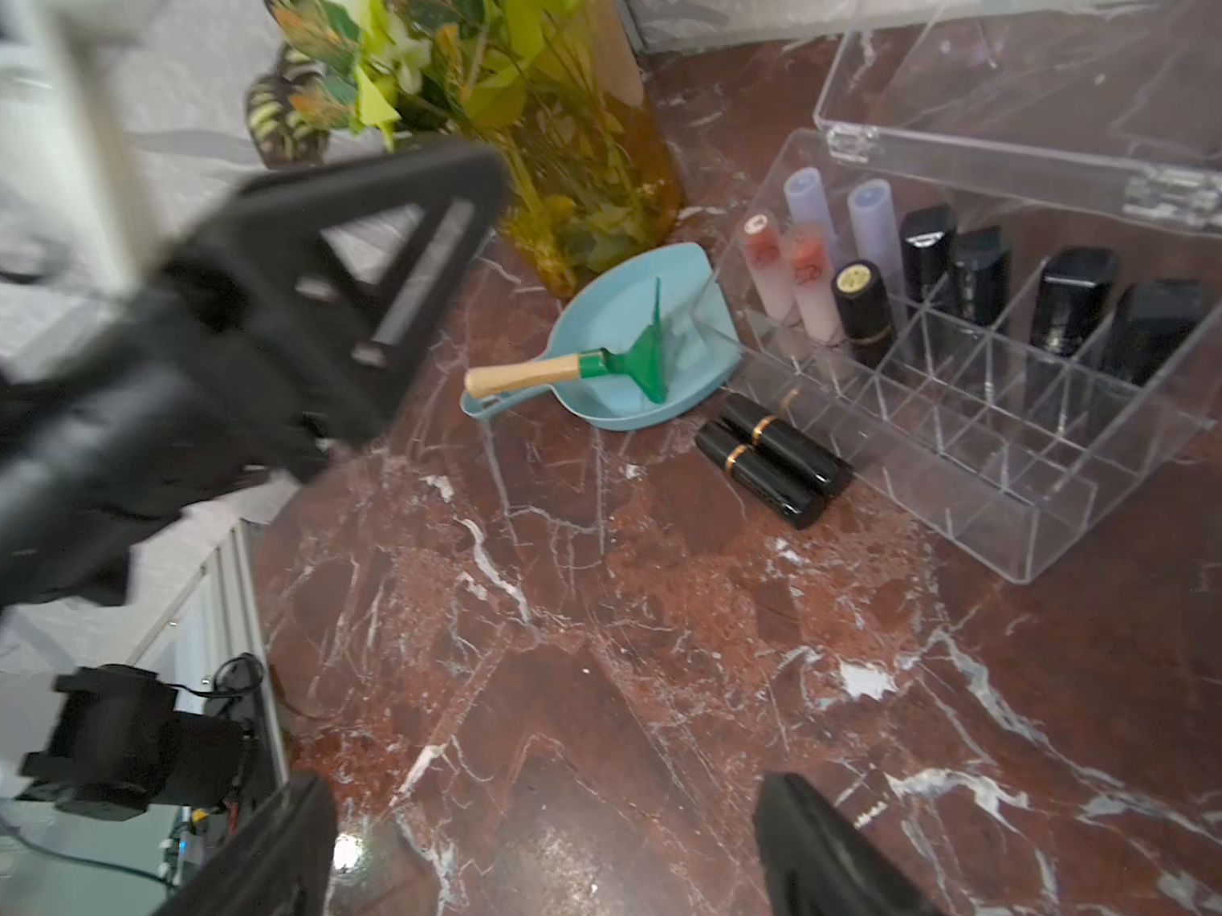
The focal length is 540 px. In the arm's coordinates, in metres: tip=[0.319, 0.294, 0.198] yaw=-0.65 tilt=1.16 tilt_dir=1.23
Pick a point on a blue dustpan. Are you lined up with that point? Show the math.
Blue dustpan: pixel (604, 319)
Going straight down, the gripper lands at: (804, 845)
Error right in the picture ≈ -0.066 m
Error up in the picture ≈ 0.342 m
Picture right, in the arm's axes = (cos(yaw), sin(yaw)) = (cos(-0.65), sin(-0.65)) = (0.796, -0.605)
Picture up, in the arm's axes = (-sin(yaw), cos(yaw)) = (0.605, 0.796)
Move = error right * picture right + error up * picture up = -0.066 * (0.796, -0.605) + 0.342 * (0.605, 0.796) = (0.154, 0.312) m
Goal = tip + move = (0.319, 0.294) + (0.154, 0.312) = (0.473, 0.606) m
Distance to move = sqrt(0.154^2 + 0.312^2) = 0.348 m
Lined up (within 0.02 m)? 0.348 >= 0.02, so no
